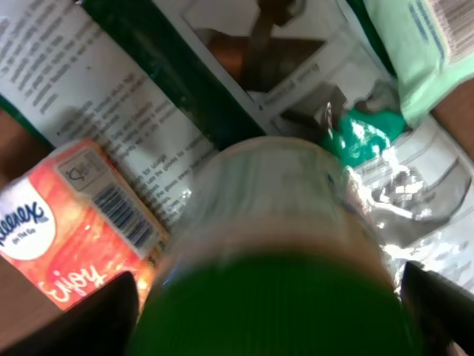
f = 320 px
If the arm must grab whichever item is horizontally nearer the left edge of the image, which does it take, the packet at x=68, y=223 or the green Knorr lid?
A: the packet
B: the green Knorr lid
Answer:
A: the packet
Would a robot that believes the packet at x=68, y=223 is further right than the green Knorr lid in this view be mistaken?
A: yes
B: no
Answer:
A: yes
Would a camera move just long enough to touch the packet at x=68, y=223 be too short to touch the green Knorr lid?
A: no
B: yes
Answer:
A: no
